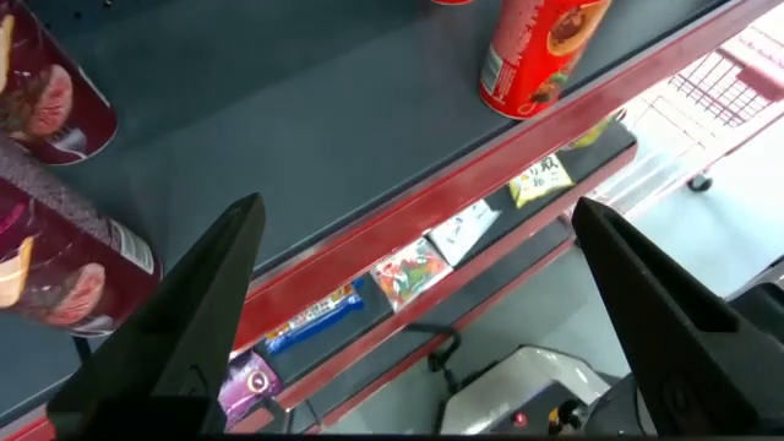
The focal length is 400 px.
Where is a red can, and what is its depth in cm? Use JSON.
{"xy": [545, 28], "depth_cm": 25.9}
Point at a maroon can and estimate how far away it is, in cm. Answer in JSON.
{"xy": [80, 267], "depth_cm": 19.0}
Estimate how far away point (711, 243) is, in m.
1.37
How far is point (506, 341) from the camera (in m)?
1.22
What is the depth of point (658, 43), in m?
0.36
